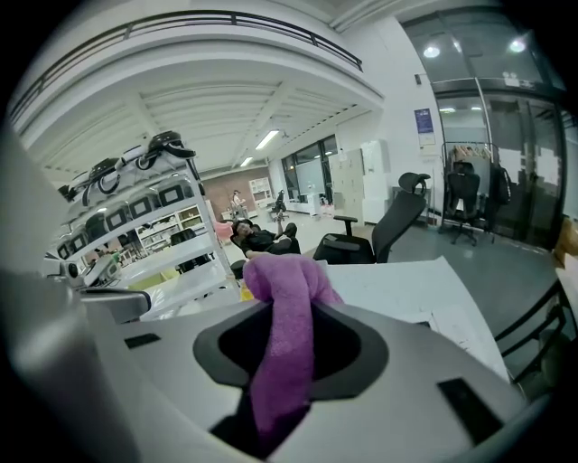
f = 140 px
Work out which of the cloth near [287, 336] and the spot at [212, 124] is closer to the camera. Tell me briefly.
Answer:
The cloth near [287, 336] is the nearer one.
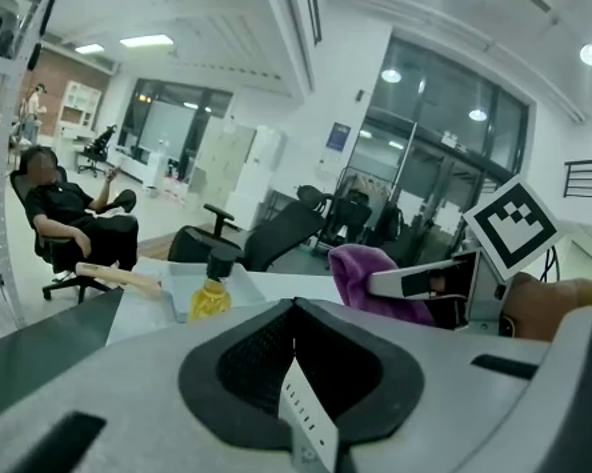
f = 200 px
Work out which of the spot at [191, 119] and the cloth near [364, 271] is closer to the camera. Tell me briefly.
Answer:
The cloth near [364, 271] is the nearer one.
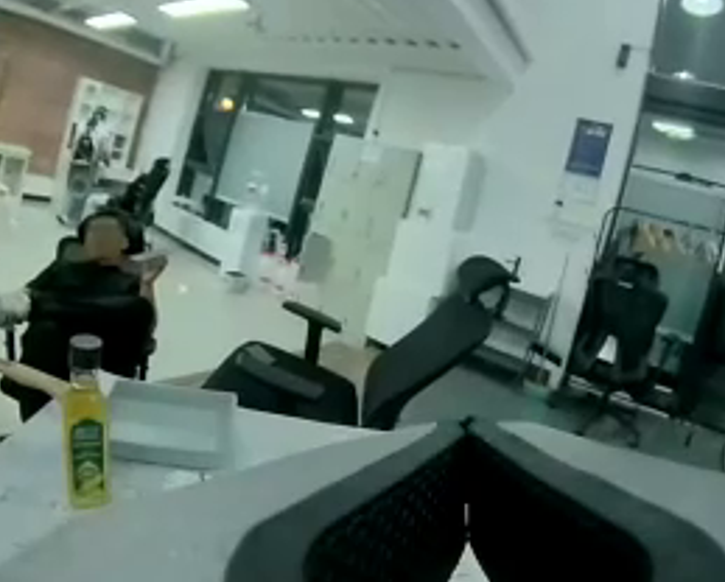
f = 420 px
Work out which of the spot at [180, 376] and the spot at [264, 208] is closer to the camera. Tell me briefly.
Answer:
The spot at [180, 376] is the nearer one.
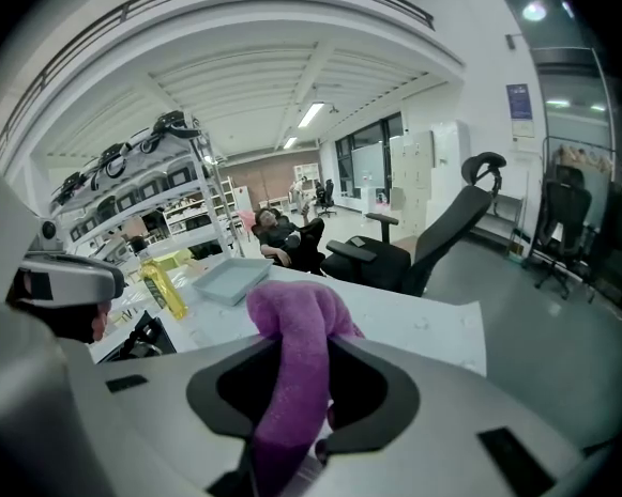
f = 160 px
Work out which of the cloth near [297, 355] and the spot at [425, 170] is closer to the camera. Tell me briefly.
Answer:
The cloth near [297, 355] is the nearer one.
